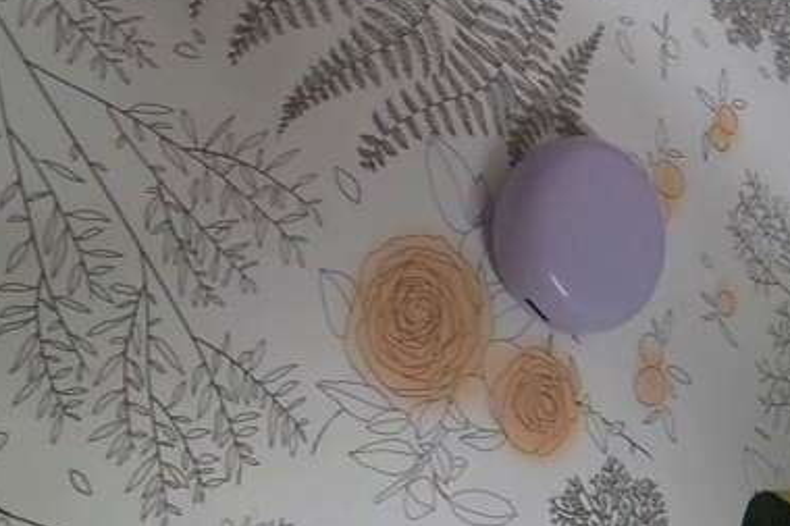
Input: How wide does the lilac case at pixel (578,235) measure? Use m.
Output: 0.049 meters.
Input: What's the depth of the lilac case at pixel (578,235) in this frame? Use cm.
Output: 19.1 centimeters.
